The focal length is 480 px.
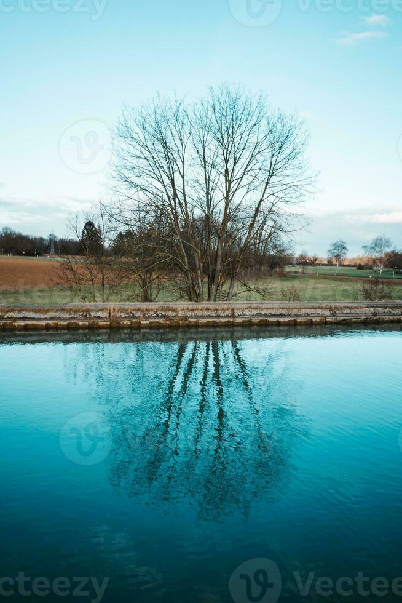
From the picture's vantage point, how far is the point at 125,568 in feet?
13.7

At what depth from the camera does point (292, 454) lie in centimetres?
658

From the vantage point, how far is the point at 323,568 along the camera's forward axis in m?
4.21

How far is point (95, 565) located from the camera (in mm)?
4211

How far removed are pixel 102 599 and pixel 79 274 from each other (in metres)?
23.6

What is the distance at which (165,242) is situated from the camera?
74.5 ft

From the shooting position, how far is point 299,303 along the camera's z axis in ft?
69.3

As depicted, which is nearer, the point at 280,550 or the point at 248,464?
the point at 280,550

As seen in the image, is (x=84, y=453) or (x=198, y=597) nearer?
(x=198, y=597)

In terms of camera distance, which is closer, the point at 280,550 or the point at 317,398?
the point at 280,550

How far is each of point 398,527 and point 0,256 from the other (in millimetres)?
71236

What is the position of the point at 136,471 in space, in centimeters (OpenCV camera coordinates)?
(-80, 212, 601)

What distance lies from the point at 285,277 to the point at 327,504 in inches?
1997

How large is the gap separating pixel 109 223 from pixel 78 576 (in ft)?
69.4

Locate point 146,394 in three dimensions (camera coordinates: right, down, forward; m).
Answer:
(-1.06, 1.80, 9.34)

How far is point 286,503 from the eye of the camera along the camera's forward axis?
5.27m

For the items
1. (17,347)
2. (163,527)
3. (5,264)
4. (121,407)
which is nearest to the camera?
(163,527)

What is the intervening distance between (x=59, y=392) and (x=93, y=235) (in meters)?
17.7

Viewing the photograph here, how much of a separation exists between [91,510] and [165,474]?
1.10m

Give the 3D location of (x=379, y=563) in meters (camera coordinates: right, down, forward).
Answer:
(1.60, 2.35, 4.30)

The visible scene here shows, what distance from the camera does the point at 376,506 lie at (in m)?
5.25

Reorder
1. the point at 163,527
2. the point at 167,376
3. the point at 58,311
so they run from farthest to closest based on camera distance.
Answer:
the point at 58,311, the point at 167,376, the point at 163,527

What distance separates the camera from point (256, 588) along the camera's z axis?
3.97 meters
